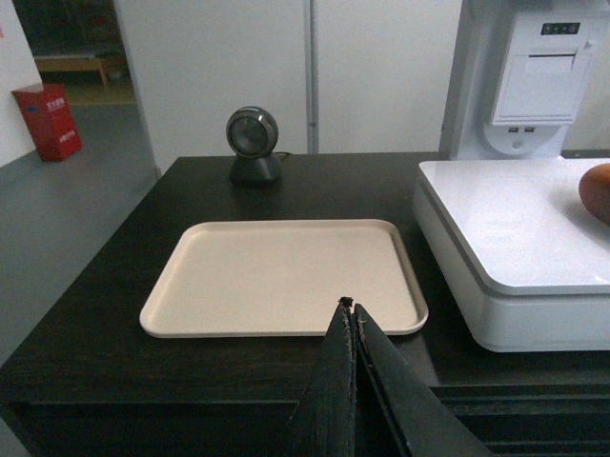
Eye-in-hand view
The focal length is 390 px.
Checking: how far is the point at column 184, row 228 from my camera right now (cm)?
57.9 centimeters
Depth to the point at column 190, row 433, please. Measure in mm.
363 millimeters
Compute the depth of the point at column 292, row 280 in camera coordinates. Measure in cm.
46.3 centimeters
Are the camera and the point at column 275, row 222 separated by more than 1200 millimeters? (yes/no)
no
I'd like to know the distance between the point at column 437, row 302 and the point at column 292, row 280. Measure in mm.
168 millimeters
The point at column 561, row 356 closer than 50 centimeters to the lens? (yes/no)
yes
